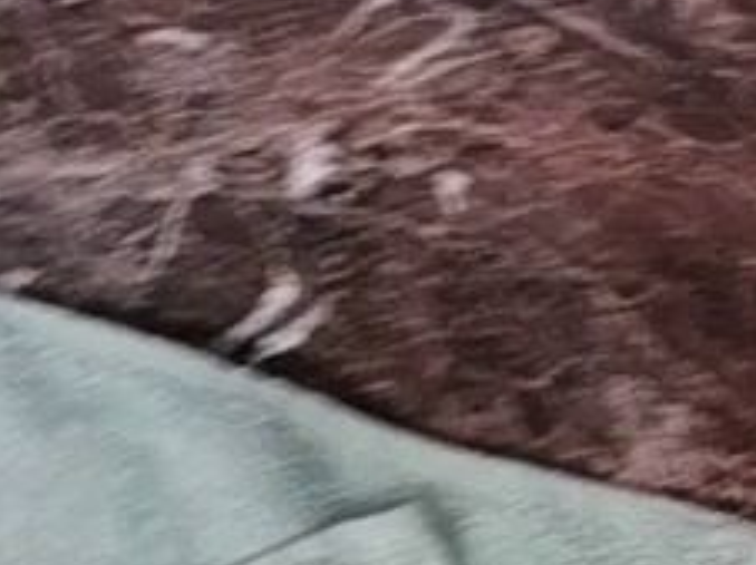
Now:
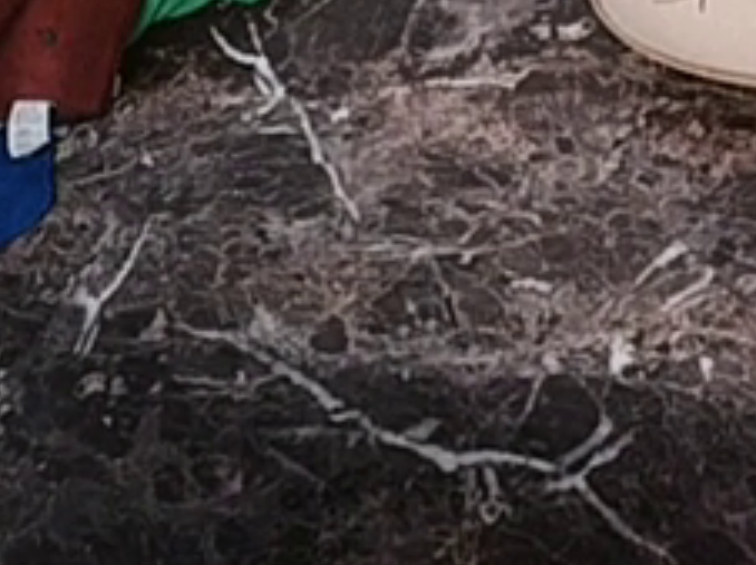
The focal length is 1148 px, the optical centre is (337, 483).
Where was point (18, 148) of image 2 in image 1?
out of view
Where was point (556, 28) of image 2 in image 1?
out of view
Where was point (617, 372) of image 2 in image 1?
[306, 193]
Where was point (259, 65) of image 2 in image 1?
out of view
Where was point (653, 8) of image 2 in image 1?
out of view
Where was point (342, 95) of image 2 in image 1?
out of view
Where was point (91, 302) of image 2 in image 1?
out of view
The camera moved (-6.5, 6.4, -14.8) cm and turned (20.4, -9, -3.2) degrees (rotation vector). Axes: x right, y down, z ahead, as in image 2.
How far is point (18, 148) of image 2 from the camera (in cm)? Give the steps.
In image 1: out of view, so can't triangulate
Depth ≈ 54.1 cm
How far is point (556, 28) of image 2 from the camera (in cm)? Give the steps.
In image 1: out of view, so can't triangulate
Depth ≈ 46.2 cm
